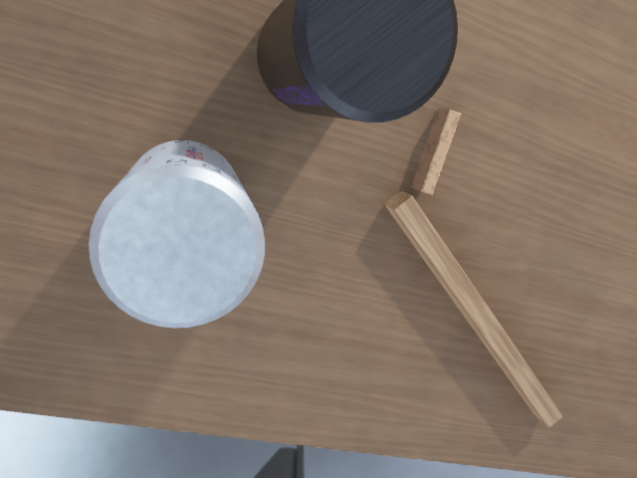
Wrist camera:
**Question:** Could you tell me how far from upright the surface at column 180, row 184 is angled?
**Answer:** 90°

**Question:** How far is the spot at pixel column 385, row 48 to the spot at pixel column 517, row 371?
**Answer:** 28 cm

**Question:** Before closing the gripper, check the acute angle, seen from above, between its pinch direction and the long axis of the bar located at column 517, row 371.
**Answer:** 54°

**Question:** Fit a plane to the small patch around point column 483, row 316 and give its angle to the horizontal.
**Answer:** 0°

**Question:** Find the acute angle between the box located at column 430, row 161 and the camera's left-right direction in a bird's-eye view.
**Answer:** 72°

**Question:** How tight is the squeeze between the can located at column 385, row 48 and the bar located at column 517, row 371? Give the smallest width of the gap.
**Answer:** 7 cm

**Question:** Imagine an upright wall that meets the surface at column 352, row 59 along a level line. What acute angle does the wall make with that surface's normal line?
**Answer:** 0°

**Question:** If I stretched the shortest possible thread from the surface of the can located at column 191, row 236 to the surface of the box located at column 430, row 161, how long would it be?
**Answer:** 11 cm

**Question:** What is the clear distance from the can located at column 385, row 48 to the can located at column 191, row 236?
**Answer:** 5 cm

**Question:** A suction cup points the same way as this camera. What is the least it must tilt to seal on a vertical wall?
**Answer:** 70°

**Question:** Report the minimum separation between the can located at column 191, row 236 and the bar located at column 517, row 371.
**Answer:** 10 cm

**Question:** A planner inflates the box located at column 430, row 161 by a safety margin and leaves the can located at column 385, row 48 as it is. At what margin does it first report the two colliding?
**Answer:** 6 cm

